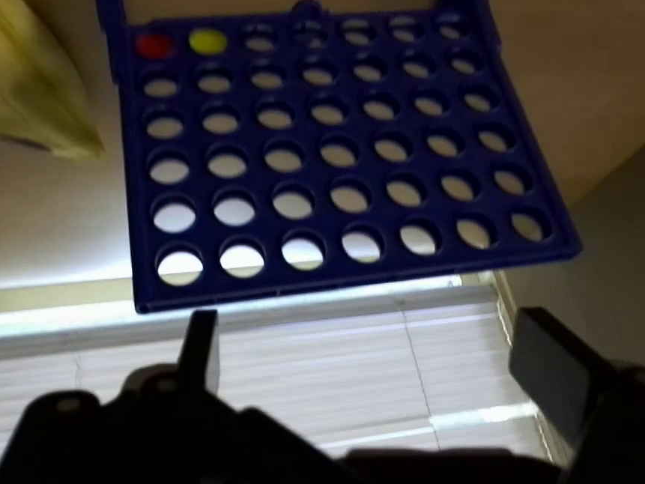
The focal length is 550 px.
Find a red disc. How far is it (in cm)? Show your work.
Position in the image: (155, 44)
Edges: (135, 46), (172, 46)
Size in pixels = 172 - 135 = 37 px
Actual size ~ 2.4 cm
Distance = focal length * actual size / size in pixels = 550 * 2.4 / 37 = 35.7 cm
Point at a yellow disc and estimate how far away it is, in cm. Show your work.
Position in the image: (208, 40)
Edges: (189, 41), (227, 41)
Size in pixels = 227 - 189 = 38 px
Actual size ~ 2.5 cm
Distance = focal length * actual size / size in pixels = 550 * 2.5 / 38 = 36.2 cm
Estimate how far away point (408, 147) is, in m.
0.35
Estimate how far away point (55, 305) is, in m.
0.84
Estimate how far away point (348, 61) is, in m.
0.37
